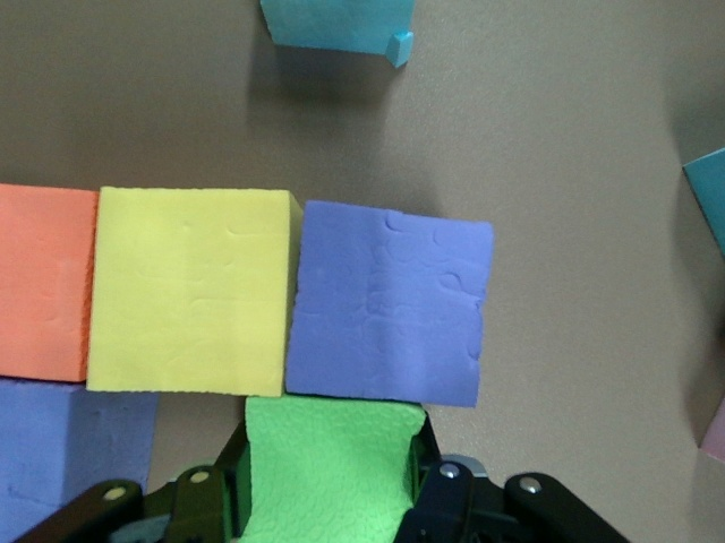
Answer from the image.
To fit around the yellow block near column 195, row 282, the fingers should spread 2 in.
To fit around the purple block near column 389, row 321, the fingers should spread 2 in.
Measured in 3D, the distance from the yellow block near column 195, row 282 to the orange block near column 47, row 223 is 2 in.
